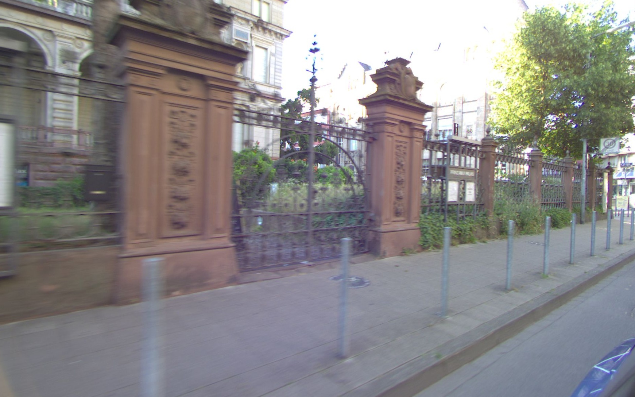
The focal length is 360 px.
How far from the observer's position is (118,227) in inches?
156

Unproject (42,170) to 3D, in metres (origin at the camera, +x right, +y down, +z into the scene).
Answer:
(-2.63, -0.26, 3.44)

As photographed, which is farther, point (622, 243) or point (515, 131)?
point (515, 131)

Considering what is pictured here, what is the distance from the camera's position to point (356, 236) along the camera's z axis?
6.44m

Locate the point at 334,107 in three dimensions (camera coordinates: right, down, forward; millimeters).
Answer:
(287, -1454, 5976)

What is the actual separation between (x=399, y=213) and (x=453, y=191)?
1794 millimetres

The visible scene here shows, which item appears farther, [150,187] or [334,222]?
[334,222]

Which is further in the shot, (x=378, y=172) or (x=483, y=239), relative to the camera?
(x=483, y=239)

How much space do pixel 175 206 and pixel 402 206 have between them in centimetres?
427

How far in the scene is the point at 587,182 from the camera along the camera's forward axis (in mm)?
15546

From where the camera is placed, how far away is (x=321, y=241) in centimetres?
735

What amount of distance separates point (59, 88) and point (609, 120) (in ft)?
54.2

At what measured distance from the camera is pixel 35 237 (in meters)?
3.80

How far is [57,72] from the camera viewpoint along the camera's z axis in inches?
137

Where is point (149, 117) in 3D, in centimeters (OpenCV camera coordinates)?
(-183, -85, 391)

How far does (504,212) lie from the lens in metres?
9.85

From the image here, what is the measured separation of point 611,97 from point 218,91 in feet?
57.7

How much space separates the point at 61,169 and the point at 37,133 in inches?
15.3

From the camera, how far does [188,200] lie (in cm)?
434

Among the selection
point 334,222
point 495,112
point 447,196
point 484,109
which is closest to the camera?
point 334,222

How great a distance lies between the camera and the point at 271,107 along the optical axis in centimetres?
516

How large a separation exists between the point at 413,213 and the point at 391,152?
132cm

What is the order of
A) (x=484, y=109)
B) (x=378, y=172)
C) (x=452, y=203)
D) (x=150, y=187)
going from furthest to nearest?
(x=484, y=109)
(x=452, y=203)
(x=378, y=172)
(x=150, y=187)
